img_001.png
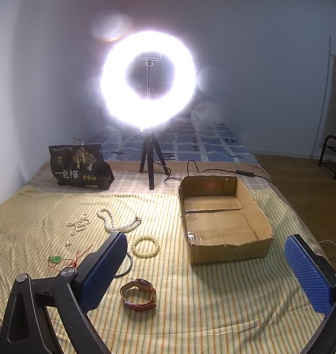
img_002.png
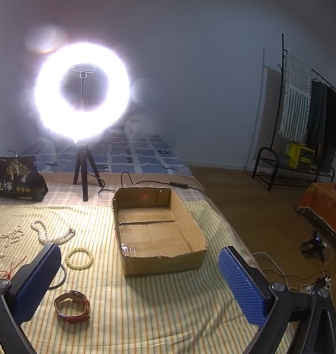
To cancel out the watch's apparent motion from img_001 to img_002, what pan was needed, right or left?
left
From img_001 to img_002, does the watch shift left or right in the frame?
left
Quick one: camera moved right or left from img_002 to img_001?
left
